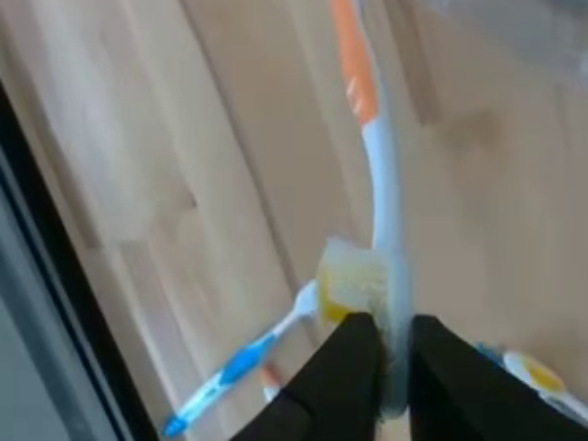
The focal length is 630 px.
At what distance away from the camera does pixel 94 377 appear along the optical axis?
0.410 meters

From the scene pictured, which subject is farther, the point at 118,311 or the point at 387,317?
the point at 118,311

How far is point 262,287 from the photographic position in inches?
14.01

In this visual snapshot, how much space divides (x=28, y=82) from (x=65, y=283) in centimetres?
12.0

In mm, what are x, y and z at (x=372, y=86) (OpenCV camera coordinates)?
(18, -31, 146)

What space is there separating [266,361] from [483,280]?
138 millimetres

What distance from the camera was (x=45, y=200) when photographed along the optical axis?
15.31 inches

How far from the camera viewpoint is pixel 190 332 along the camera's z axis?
38.7cm

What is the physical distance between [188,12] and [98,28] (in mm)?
55

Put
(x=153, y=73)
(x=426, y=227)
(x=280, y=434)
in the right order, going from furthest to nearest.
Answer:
(x=153, y=73)
(x=426, y=227)
(x=280, y=434)

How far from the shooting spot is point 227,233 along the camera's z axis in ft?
1.156

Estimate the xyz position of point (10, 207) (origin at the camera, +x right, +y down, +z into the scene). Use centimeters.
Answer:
(-16.7, -0.7, 38.3)

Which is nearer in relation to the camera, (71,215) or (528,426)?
(528,426)

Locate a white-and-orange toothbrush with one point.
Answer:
(366, 127)

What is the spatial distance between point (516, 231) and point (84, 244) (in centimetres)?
25.4

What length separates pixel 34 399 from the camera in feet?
5.988

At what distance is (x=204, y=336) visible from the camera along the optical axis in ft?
1.257

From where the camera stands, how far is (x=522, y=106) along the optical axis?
27.3cm
